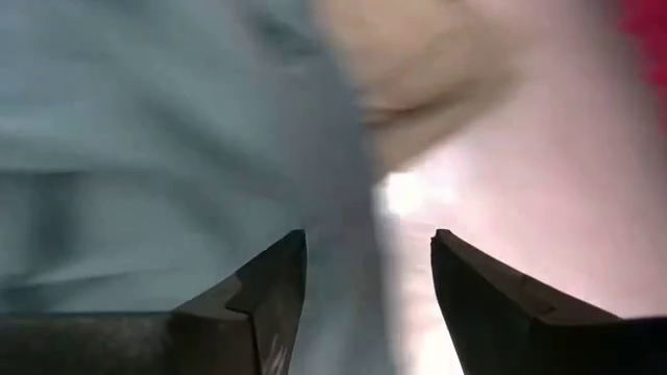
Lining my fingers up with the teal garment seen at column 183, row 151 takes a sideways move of 0.09 m left.
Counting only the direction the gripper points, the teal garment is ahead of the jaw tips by 0.09 m.
